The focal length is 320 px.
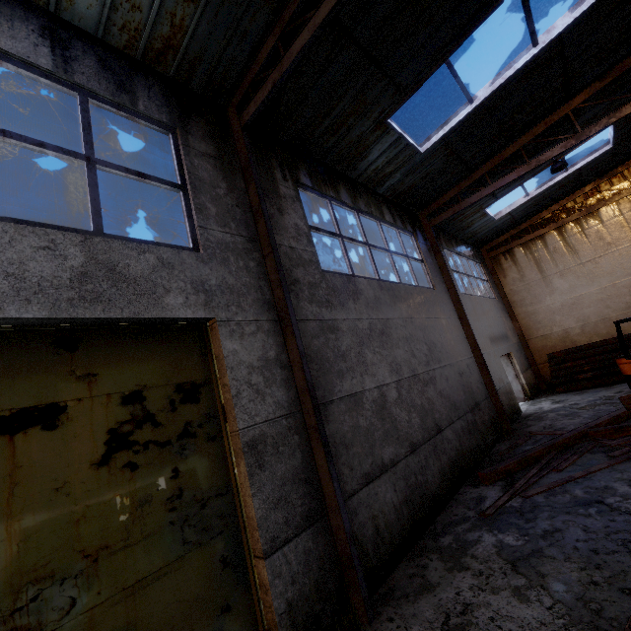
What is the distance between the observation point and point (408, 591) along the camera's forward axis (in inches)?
159

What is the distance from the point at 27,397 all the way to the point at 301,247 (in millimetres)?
4248

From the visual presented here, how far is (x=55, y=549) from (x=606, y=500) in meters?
6.95

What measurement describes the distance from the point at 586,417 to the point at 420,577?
8152 mm

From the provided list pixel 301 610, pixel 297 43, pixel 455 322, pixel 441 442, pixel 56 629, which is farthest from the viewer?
pixel 455 322

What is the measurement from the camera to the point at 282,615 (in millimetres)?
3242

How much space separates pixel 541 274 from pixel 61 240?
741 inches

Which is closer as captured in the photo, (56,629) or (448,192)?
(56,629)

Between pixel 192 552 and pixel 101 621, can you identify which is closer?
pixel 101 621

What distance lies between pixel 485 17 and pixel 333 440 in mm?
7843

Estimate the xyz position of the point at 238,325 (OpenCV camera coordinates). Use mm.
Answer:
(-1018, 136, 4148)

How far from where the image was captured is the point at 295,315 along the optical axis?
15.2 ft

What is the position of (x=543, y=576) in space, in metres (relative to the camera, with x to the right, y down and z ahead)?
(2.65, 3.03, 3.66)

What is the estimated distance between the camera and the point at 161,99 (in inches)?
183

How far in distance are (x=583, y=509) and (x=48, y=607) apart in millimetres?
6511

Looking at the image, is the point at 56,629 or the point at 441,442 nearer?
the point at 56,629

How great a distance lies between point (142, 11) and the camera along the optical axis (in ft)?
13.6

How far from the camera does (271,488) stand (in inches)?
144

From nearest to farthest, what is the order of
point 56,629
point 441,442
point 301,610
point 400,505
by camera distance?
1. point 56,629
2. point 301,610
3. point 400,505
4. point 441,442

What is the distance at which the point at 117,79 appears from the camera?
13.8ft

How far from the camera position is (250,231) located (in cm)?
497

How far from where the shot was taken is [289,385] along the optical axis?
4402 mm

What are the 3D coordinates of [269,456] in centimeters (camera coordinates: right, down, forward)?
(-55, 170, 379)
